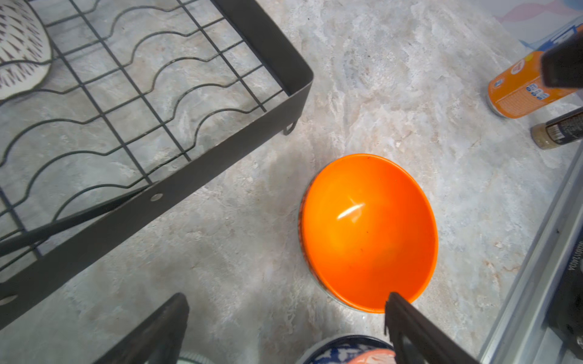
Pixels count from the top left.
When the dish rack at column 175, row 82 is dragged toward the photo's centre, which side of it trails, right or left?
left

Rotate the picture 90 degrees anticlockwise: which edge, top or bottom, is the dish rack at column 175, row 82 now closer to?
bottom

